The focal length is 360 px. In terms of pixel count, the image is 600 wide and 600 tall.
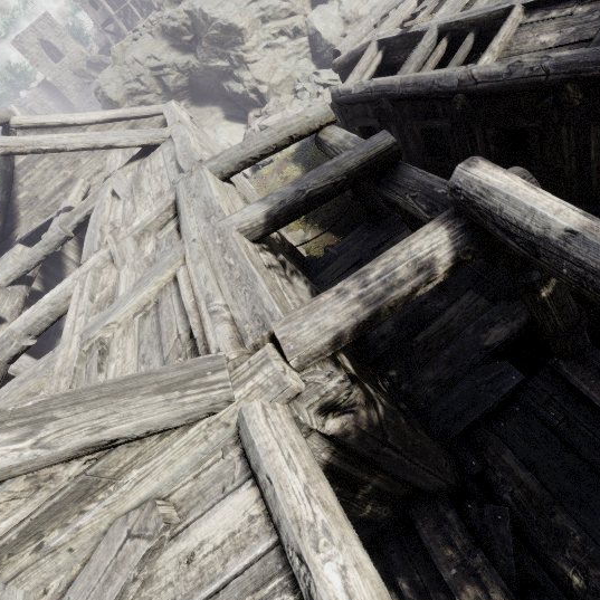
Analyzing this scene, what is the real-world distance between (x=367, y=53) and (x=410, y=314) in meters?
8.92

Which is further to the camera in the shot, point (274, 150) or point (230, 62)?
point (230, 62)

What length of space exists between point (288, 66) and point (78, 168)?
11918mm

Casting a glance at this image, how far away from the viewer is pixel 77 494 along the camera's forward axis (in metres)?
2.64

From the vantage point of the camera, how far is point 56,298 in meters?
6.39

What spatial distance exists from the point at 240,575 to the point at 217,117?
2285 centimetres

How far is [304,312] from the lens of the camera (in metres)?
2.76

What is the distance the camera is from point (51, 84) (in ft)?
166

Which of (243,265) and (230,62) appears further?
(230,62)

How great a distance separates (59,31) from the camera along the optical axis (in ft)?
154

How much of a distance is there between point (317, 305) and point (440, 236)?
1091 millimetres

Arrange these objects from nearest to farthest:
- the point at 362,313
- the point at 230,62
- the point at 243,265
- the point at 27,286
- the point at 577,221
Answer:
the point at 577,221 → the point at 362,313 → the point at 243,265 → the point at 27,286 → the point at 230,62

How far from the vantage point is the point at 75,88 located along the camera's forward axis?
50507 millimetres

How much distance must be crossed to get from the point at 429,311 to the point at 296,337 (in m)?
3.62

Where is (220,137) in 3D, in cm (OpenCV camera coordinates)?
(-422, -875, 1925)

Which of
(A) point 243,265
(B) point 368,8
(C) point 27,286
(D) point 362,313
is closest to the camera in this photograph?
(D) point 362,313

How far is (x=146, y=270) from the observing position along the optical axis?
17.4ft

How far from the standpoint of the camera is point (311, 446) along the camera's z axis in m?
3.16

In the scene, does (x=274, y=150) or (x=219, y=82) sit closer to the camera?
(x=274, y=150)

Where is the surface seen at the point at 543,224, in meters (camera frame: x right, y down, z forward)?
(1.49, -0.46, 2.07)

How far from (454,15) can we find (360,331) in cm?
975

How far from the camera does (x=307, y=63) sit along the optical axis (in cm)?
1885

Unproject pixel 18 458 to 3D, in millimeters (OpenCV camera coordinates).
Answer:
(-1630, 919, 2237)
